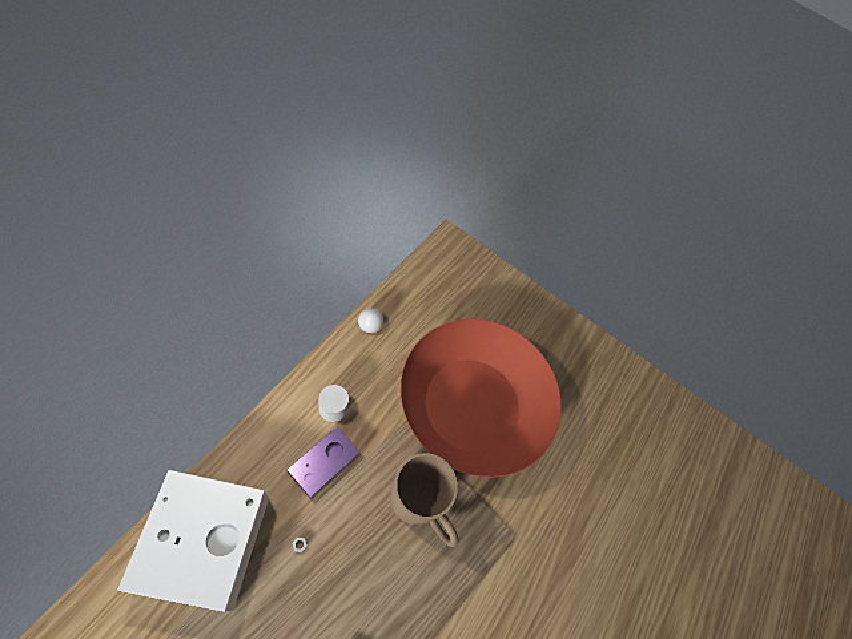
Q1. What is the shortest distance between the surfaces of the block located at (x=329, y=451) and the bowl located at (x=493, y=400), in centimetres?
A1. 7.7 centimetres

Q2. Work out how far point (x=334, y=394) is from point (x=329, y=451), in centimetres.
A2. 7.8 centimetres

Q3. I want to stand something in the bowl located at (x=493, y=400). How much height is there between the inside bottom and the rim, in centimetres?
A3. 5.5 centimetres

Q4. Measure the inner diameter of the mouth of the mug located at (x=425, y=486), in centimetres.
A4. 7.1 centimetres

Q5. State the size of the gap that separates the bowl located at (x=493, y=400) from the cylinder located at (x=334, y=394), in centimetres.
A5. 7.3 centimetres

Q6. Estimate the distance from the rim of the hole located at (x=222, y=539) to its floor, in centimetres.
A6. 0.8 centimetres

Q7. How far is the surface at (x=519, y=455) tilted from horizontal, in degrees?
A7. 50 degrees

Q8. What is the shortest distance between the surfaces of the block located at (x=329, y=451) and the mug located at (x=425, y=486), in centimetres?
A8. 6.0 centimetres

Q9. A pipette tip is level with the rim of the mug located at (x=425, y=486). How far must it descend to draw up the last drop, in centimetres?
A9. 9.1 centimetres

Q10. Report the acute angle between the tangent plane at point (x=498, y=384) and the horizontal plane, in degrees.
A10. 0 degrees

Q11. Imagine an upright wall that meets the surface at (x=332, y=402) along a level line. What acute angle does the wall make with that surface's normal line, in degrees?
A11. 0 degrees

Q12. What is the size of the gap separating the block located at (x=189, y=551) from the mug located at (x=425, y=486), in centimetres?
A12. 15.5 centimetres

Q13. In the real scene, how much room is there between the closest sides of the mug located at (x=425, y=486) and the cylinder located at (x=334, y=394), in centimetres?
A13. 11.4 centimetres

